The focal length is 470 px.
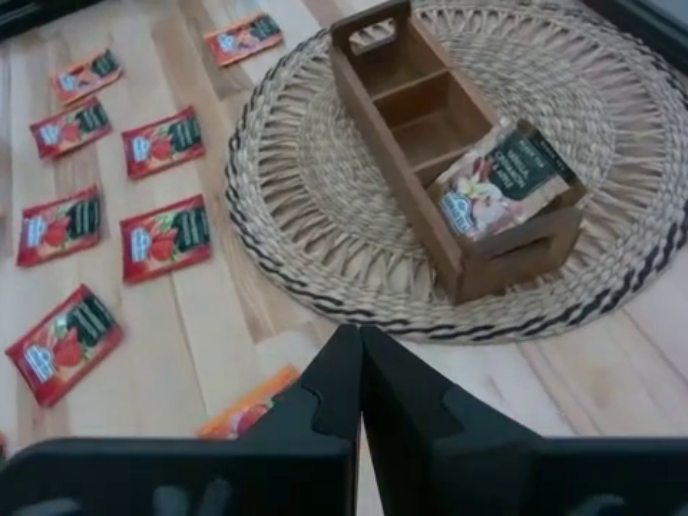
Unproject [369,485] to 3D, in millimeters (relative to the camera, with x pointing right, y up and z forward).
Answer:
(14, -132, 270)

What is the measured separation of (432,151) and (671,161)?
0.553ft

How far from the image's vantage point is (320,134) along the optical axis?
16.23 inches

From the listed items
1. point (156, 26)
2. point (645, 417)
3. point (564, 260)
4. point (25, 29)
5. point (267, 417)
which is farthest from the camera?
point (25, 29)

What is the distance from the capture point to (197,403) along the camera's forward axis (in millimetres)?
305

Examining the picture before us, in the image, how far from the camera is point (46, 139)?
45.4 centimetres

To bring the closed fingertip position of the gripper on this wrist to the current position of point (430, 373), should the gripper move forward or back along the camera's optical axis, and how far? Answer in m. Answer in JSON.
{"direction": "back", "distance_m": 0.028}

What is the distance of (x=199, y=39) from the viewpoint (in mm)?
518

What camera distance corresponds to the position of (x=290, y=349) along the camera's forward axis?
31.8cm

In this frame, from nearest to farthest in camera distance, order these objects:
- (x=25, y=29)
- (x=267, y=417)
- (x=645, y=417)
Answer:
(x=267, y=417) < (x=645, y=417) < (x=25, y=29)

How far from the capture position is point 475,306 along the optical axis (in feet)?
1.03

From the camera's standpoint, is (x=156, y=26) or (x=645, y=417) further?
(x=156, y=26)

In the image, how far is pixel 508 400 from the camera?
28.4 centimetres

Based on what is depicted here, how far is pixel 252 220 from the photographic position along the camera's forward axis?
14.61 inches

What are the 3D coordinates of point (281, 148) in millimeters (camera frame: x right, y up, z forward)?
(-56, 97, 412)

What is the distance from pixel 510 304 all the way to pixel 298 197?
17.9 cm

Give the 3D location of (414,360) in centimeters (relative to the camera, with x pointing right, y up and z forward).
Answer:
(1.3, -1.9, 8.7)

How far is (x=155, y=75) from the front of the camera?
0.49 metres

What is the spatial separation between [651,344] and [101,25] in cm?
65.8

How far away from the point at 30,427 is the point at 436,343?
0.29 metres

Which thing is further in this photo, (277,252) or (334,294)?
(277,252)

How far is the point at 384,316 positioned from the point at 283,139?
0.19m

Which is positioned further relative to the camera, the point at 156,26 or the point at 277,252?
the point at 156,26

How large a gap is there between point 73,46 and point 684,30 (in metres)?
0.63

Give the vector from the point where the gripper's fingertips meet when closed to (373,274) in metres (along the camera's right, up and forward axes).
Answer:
(0.017, 0.007, 0.226)

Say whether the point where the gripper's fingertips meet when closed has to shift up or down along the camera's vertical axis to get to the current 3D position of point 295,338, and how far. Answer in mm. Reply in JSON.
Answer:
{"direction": "down", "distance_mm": 37}

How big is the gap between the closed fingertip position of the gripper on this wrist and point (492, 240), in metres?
0.18
